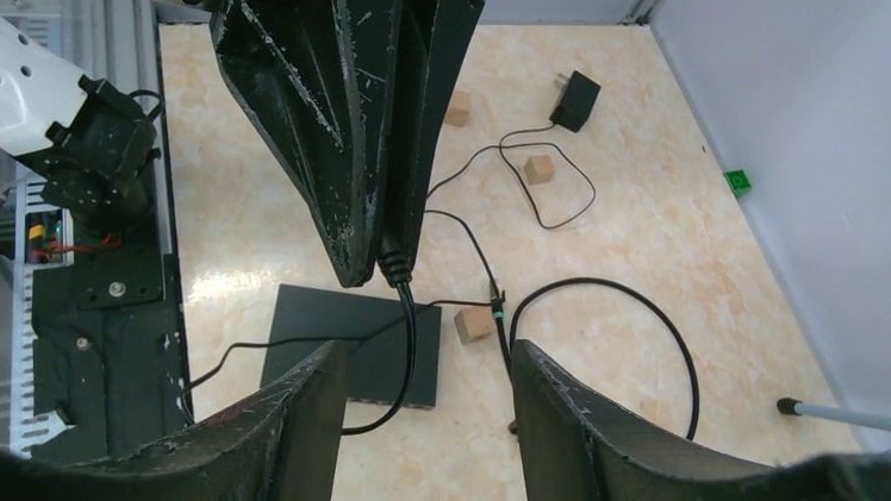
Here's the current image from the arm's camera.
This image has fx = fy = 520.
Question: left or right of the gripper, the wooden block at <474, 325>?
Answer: right

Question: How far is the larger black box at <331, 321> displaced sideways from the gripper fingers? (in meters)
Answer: left: 0.100

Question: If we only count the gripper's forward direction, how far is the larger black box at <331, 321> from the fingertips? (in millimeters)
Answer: 201

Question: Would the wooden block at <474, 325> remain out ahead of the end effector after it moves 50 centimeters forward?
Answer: nope

